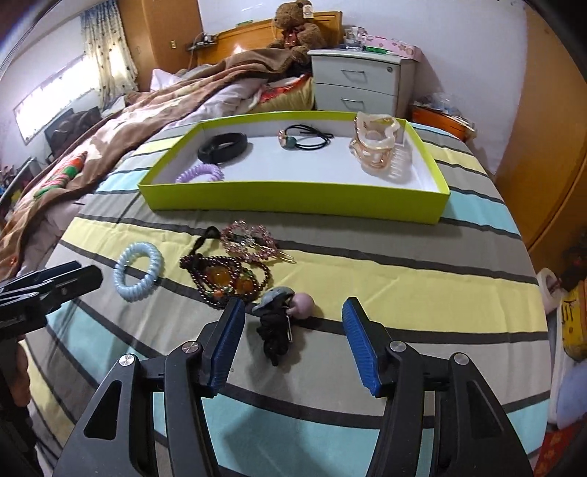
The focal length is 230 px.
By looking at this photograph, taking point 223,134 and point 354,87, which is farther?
point 354,87

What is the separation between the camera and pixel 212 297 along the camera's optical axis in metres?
0.133

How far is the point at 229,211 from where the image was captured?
187mm

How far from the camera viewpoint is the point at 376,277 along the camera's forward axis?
0.449 ft

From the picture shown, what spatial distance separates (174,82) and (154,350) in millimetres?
1841

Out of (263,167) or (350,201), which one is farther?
(263,167)

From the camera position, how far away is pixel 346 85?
749 millimetres

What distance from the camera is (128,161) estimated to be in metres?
0.310

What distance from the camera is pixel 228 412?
0.094 meters

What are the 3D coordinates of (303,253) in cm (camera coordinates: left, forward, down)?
(-0.8, 15.4, 0.5)

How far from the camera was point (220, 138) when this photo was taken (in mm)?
260

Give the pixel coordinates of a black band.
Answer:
(222, 146)

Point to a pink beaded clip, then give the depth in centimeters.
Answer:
(249,236), 15.4 centimeters

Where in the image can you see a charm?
(304, 137)

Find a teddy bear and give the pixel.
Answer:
(297,22)

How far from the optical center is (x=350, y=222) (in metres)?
0.167

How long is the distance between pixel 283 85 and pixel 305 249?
978mm

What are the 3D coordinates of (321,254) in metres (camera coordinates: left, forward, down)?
(-0.020, 0.152, 0.006)

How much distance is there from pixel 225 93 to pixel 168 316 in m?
0.785

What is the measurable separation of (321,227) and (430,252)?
0.279 feet

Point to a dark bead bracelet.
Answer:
(228, 280)

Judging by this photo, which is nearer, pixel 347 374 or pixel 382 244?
pixel 347 374

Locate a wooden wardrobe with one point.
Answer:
(550, 146)
